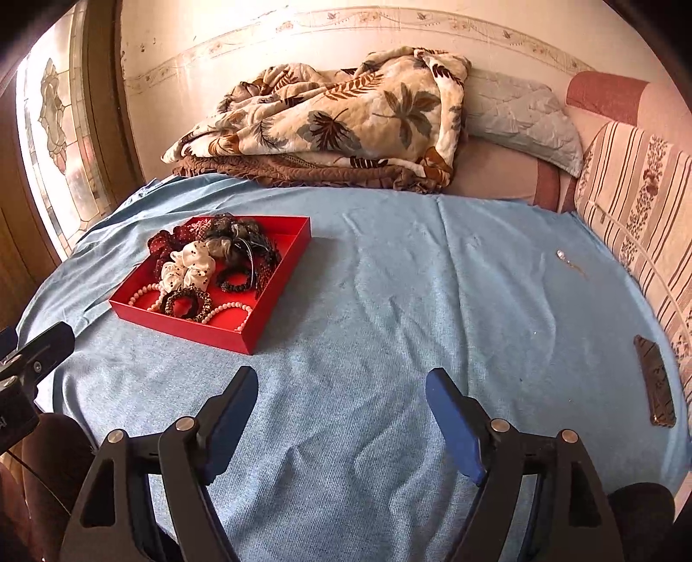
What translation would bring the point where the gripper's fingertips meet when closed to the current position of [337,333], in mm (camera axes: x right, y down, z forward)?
(-5, 0, 145)

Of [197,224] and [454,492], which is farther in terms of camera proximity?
[197,224]

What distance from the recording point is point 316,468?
17.0cm

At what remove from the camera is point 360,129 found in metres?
0.49

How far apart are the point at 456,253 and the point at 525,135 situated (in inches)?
16.42

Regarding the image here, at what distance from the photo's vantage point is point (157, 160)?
0.95m

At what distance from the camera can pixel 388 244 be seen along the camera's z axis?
0.40 meters

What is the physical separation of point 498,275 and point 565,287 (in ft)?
0.43

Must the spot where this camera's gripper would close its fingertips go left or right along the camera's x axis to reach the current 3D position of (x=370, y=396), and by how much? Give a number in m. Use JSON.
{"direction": "right", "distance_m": 0.024}

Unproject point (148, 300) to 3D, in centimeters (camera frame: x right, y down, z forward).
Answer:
(-27.8, 0.2, 31.0)

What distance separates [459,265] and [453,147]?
1.035 ft

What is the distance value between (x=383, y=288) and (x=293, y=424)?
0.20m

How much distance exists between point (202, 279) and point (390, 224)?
315 mm

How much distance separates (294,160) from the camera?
57.8cm

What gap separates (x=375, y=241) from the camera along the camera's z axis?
15.98 inches

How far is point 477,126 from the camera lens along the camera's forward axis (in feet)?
1.50

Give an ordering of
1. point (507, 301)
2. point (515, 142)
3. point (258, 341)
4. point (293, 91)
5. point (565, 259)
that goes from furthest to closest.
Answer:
point (293, 91) > point (515, 142) > point (565, 259) > point (507, 301) > point (258, 341)

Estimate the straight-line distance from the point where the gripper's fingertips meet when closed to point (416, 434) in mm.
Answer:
111

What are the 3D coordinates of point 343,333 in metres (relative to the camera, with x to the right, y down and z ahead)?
(0.002, 0.037, 0.274)

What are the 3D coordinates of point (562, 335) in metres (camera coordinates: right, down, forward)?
(0.277, 0.047, 0.246)

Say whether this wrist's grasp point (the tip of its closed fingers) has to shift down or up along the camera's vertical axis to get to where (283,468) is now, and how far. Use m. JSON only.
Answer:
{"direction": "down", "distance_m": 0.093}

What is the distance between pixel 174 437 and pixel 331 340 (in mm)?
209

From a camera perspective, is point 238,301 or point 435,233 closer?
point 238,301

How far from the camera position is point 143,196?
61.8 cm

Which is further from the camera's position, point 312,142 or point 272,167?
point 272,167

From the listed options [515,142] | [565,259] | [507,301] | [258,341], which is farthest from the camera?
[515,142]

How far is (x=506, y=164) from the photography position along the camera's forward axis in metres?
0.51
